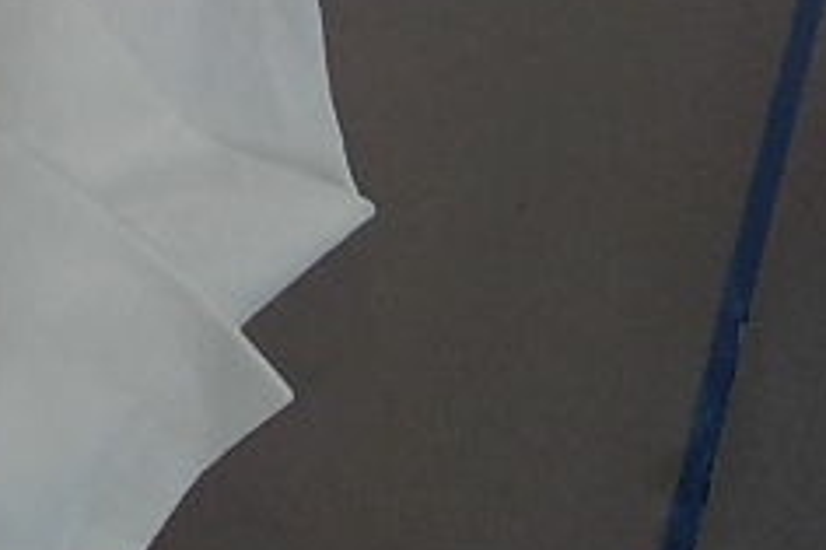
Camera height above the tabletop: 25.1 cm
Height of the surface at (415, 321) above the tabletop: 0.0 cm
